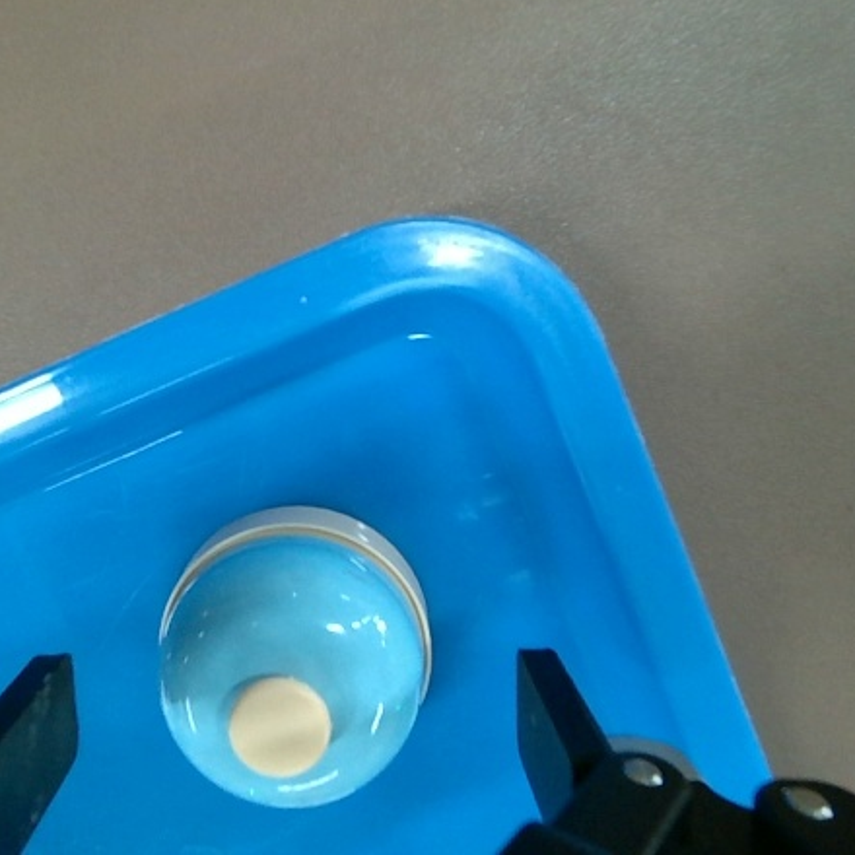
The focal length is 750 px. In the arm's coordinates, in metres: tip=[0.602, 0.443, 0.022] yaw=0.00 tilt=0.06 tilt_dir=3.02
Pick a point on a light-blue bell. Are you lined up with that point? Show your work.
Light-blue bell: pixel (296, 651)
Where the gripper would land: (295, 665)
Error right in the image ≈ 0.002 m
Error up in the image ≈ 0.010 m
Image right, in the arm's axes = (cos(yaw), sin(yaw)) = (cos(0.00), sin(0.00)) = (1.000, 0.000)
Image up, in the arm's axes = (-sin(yaw), cos(yaw)) = (0.000, 1.000)
Move = error right * image right + error up * image up = 0.002 * (1.000, 0.000) + 0.010 * (0.000, 1.000) = (0.002, 0.010) m
New position = tip + move = (0.602, 0.443) + (0.002, 0.010) = (0.604, 0.453) m
Length of the move = sqrt(0.002^2 + 0.010^2) = 0.010 m
Lined up (within 0.02 m)? 0.010 < 0.02, so yes
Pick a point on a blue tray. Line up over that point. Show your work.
Blue tray: pixel (304, 311)
Where the gripper would land: (295, 665)
Error right in the image ≈ 0.005 m
Error up in the image ≈ 0.076 m
Image right, in the arm's axes = (cos(yaw), sin(yaw)) = (cos(0.00), sin(0.00)) = (1.000, 0.000)
Image up, in the arm's axes = (-sin(yaw), cos(yaw)) = (0.000, 1.000)
Move = error right * image right + error up * image up = 0.005 * (1.000, 0.000) + 0.076 * (0.000, 1.000) = (0.005, 0.076) m
New position = tip + move = (0.602, 0.443) + (0.005, 0.076) = (0.607, 0.519) m
Length of the move = sqrt(0.005^2 + 0.076^2) = 0.076 m
Lined up before the move (within 0.02 m)? 0.076 >= 0.02, so no
